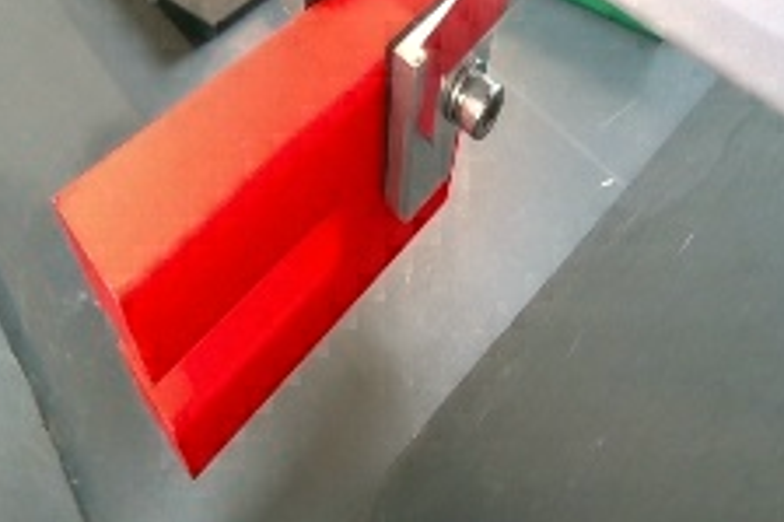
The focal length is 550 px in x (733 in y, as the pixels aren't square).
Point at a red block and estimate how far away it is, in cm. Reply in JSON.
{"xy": [229, 236], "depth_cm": 10.4}
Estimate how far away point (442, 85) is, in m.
0.115
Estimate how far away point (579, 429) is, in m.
0.155
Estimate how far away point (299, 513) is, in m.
0.200
